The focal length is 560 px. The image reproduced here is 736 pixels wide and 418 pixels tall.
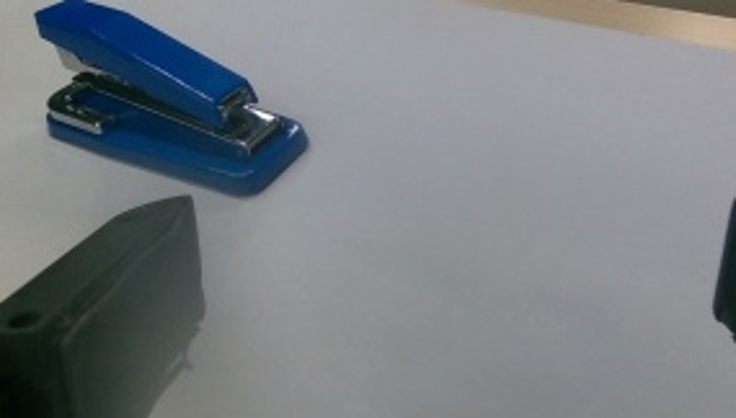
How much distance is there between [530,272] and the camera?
204 millimetres

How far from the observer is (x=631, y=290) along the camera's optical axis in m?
0.194

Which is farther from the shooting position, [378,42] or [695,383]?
[378,42]

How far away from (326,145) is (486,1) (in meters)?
0.243

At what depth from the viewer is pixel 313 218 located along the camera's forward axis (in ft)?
0.768

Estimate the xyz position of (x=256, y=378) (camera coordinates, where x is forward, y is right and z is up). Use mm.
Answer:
(182, -34, -53)

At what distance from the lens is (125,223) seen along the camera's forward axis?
0.083 m

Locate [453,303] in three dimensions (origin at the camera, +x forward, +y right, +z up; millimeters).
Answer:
(197, 30, -33)

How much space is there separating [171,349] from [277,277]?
131 millimetres

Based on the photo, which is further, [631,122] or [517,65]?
[517,65]

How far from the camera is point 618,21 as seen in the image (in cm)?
39.6

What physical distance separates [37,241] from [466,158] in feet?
0.600

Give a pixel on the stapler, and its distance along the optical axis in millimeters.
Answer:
(163, 96), 251 millimeters

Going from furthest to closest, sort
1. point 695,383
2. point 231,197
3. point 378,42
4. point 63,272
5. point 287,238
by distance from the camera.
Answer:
1. point 378,42
2. point 231,197
3. point 287,238
4. point 695,383
5. point 63,272

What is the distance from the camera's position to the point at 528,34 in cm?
34.1

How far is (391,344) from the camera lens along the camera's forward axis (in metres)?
0.187

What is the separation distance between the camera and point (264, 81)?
1.052ft
